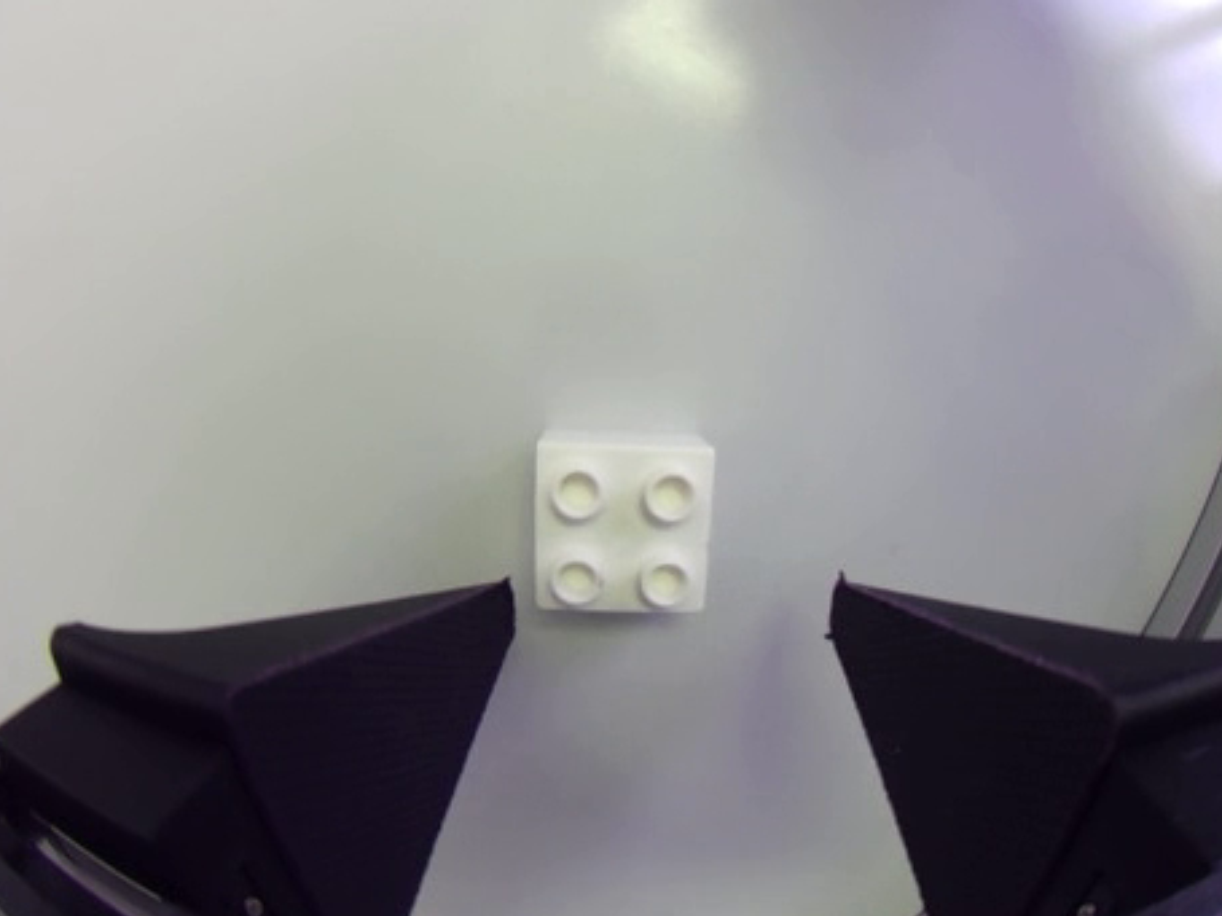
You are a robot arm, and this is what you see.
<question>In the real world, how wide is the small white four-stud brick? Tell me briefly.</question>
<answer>About 3.5 cm across.</answer>
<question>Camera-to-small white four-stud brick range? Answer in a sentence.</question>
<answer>That's 12.3 cm.</answer>
